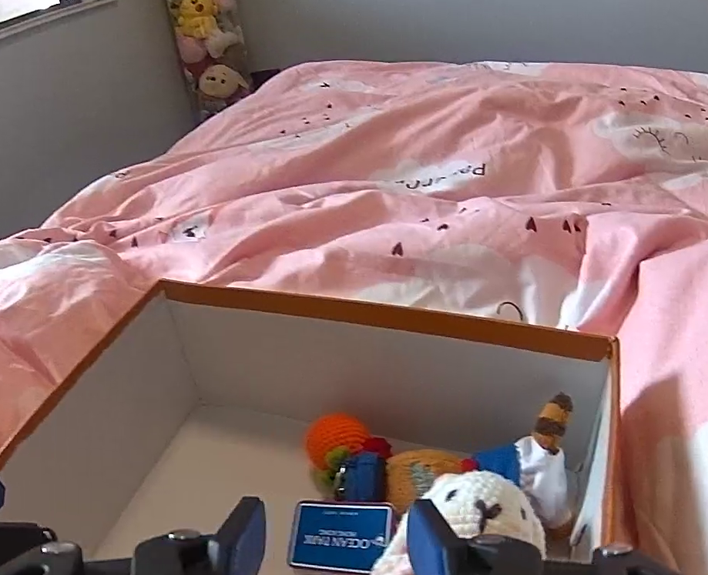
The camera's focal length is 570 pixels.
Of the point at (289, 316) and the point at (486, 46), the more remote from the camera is the point at (486, 46).
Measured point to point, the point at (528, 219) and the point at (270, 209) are 12 inches apart.
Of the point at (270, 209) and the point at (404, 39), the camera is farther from the point at (404, 39).
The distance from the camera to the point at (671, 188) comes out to 26 inches.
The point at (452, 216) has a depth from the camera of 21 inches.
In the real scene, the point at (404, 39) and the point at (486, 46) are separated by 12 inches, point to point.
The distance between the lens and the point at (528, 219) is 19 inches.
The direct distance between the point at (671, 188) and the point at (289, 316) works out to 22 inches.
